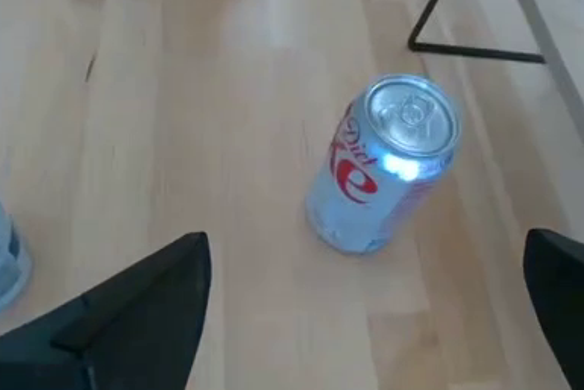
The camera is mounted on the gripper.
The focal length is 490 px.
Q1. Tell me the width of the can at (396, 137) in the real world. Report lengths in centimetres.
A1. 6.1

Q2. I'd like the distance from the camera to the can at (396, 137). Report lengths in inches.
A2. 9.9

